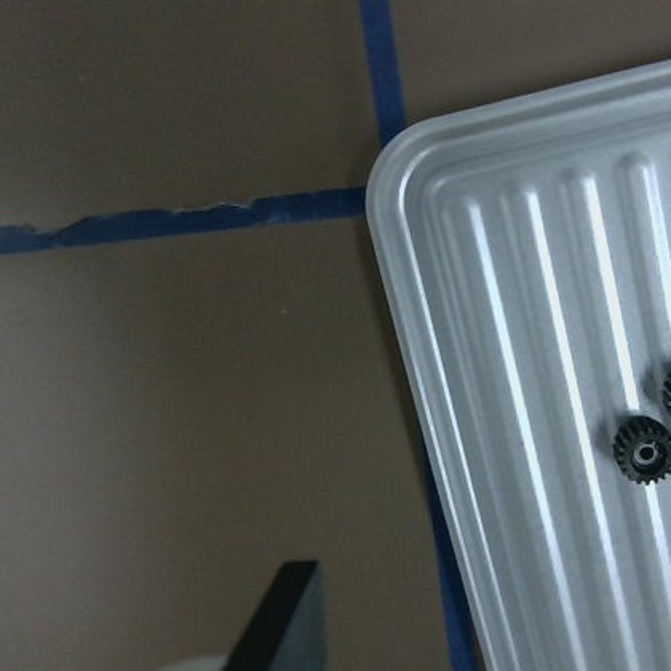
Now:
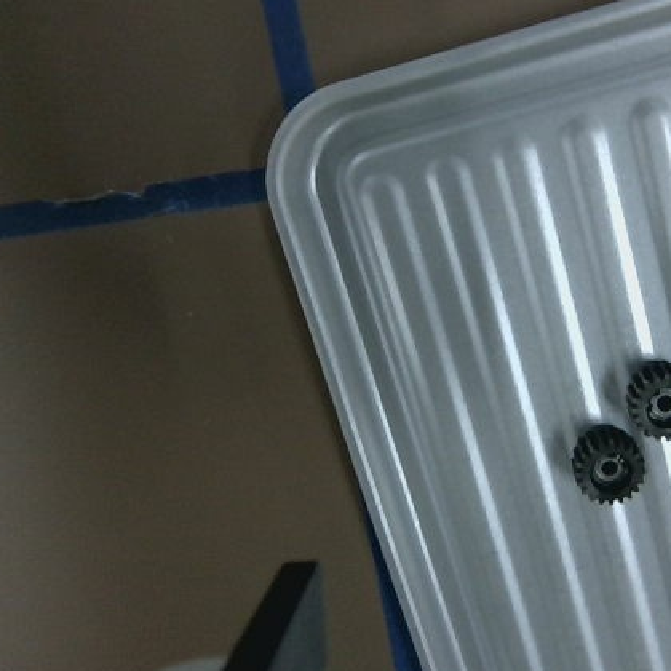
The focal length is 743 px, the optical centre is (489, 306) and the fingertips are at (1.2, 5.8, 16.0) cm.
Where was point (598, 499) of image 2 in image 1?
[636, 480]
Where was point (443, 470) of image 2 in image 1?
[499, 453]
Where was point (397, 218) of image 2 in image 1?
[472, 233]
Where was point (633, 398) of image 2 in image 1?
[670, 392]
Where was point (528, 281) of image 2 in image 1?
[581, 291]
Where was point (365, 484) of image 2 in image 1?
[434, 463]
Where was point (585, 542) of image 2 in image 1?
[621, 518]
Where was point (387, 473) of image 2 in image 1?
[451, 454]
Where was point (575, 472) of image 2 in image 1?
[617, 455]
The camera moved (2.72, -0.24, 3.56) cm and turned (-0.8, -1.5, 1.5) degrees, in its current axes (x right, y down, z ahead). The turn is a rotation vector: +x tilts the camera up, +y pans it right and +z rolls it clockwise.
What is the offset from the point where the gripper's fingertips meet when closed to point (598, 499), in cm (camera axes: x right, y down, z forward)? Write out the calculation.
Same point in image 1: (636, 480)
Lens distortion: small
Corrected for the turn = (636, 480) rotated by (0.8, 1.5, -1.5) degrees = (660, 466)
Shift in x = 660 − 598 = 62 px
Pixels from centre = 660 − 489 = 171 px
Depth = (focal length × move right − pixels from centre × move ahead) ÷ shift = (743 × 2.72 − 171 × 3.56) ÷ 62 = (2020.96 − 608.76) ÷ 62 = 1412.2 ÷ 62 = 22.8 cm
Right of the camera = (x − centre x) × depth ÷ focal length = (598 − 489) × 22.8 ÷ 743 = 3.3 cm
Down from the camera = (y − centre y) × depth ÷ focal length = (499 − 306) × 22.8 ÷ 743 = 5.9 cm
Offset = (right, down, depth) − fingertips = (3.3, 5.9, 22.8) − (1.2, 5.8, 16.0) = (2.1, 0.1, 6.8) cm
Is that point where the fingertips would close? no
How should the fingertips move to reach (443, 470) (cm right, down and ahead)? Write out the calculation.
Same point in image 1: (499, 453)
Lens distortion: small
Corrected for the turn = (499, 453) rotated by (0.8, 1.5, -1.5) degrees = (522, 442)
Shift in x = 522 − 443 = 79 px
Pixels from centre = 522 − 489 = 33 px
Depth = (focal length × move right − pixels from centre × move ahead) ÷ shift = (743 × 2.72 − 33 × 3.56) ÷ 79 = (2020.96 − 117.48) ÷ 79 = 1903.48 ÷ 79 = 24.1 cm
Right of the camera = (x − centre x) × depth ÷ focal length = (443 − 489) × 24.1 ÷ 743 = -1.5 cm
Down from the camera = (y − centre y) × depth ÷ focal length = (470 − 306) × 24.1 ÷ 743 = 5.3 cm
Offset = (right, down, depth) − fingertips = (-1.5, 5.3, 24.1) − (1.2, 5.8, 16.0) = (-2.7, -0.5, 8.1) cm
Is that point where the fingertips would close? no
